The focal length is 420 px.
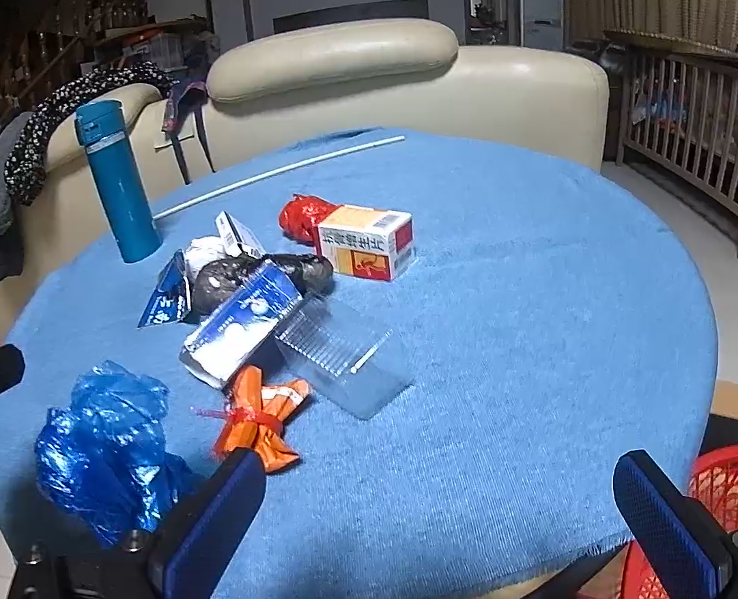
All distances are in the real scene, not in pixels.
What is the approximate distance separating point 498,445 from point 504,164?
1.692 feet

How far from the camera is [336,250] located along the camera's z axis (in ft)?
1.267

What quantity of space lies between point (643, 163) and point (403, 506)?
2820mm

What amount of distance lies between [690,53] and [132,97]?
7.386 ft

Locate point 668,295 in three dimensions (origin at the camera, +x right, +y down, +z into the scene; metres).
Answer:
(0.261, -0.007, 0.301)

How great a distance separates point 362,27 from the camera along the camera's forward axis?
0.728 meters

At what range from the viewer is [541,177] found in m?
0.559

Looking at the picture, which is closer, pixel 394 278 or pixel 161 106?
pixel 394 278

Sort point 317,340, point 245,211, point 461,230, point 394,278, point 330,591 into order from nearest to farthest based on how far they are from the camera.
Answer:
point 330,591 → point 317,340 → point 394,278 → point 461,230 → point 245,211

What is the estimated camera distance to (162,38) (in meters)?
2.692

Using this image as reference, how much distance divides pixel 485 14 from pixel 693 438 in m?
5.089

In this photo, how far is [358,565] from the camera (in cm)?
17.7

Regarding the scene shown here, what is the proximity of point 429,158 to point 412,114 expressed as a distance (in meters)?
0.211

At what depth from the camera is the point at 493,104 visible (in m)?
0.790

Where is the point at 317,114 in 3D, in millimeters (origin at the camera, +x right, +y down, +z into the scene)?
(-118, -389, 823)

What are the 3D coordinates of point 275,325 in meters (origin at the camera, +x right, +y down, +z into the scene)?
(-0.061, 0.016, 0.270)

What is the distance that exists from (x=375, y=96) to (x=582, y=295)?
0.660m

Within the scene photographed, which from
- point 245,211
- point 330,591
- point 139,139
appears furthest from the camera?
point 139,139

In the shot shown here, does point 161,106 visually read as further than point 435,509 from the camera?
Yes

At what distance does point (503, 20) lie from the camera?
3835 mm

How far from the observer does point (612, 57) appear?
101.38 inches

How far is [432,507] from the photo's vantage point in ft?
0.649

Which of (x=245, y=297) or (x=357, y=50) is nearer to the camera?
(x=245, y=297)
